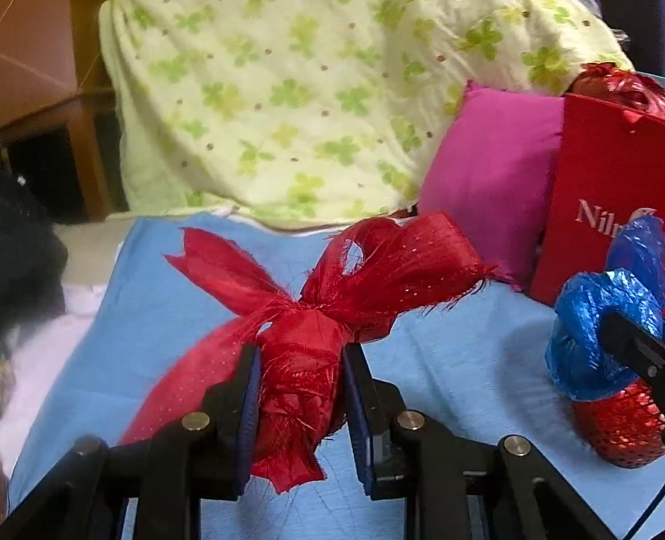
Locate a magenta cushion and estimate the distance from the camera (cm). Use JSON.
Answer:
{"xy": [490, 177], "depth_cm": 56.1}

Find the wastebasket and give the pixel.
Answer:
(621,421)

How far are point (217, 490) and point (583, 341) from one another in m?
0.150

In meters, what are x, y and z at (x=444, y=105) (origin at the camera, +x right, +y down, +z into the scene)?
(0.300, -0.423, 0.826)

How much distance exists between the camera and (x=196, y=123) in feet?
2.926

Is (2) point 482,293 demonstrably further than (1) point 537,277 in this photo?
Yes

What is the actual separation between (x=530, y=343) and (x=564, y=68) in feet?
1.786

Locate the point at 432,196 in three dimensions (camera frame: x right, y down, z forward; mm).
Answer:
(212, -151, 718)

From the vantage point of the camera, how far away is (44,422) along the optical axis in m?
0.329

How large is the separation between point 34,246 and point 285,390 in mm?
720

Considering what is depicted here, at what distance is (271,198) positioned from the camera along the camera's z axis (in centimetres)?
91.7

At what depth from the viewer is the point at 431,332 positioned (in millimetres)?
495

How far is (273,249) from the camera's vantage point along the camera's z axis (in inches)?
30.16

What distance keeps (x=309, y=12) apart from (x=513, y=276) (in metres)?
0.928

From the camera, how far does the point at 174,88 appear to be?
880 mm

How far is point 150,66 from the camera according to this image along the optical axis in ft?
2.759

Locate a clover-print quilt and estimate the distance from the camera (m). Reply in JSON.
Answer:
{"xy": [327, 54], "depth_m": 0.935}

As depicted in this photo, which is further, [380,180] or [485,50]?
[380,180]

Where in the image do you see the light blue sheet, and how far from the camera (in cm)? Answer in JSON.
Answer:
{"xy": [443, 386], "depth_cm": 40.2}

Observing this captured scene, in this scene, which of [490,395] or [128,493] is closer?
[128,493]

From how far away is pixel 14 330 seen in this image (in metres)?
0.482
